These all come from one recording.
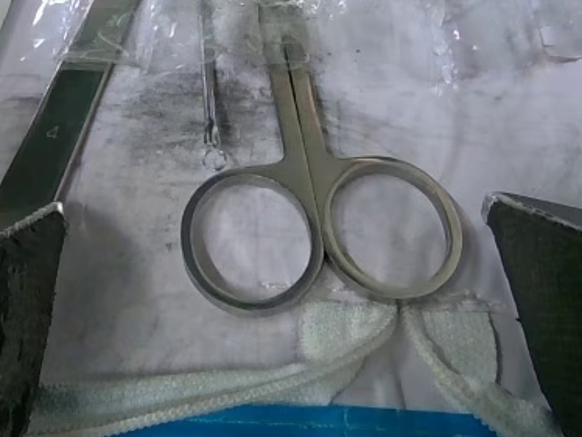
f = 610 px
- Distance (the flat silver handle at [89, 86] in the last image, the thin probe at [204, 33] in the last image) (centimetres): 2.6
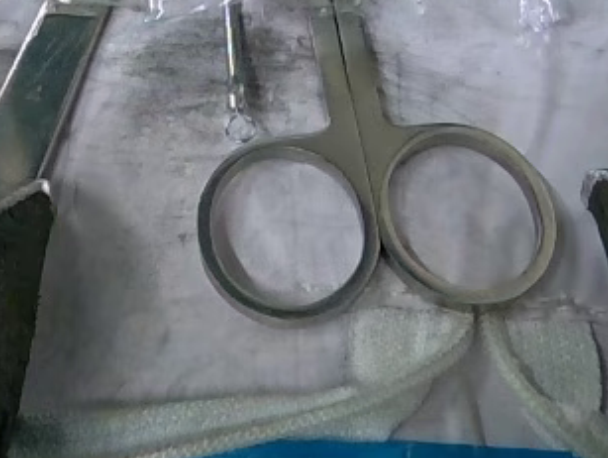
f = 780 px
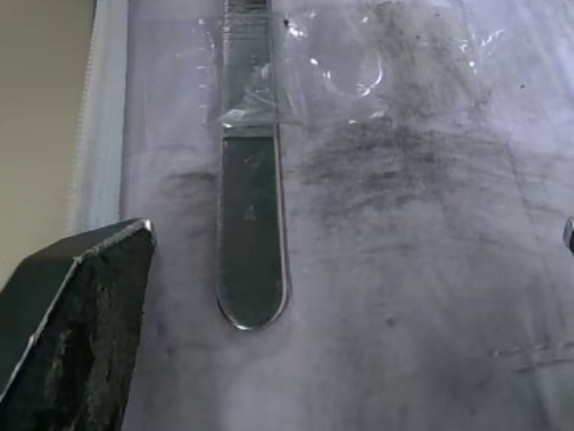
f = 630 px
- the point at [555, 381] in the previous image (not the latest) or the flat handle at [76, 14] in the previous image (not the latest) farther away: flat handle at [76, 14] in the previous image (not the latest)
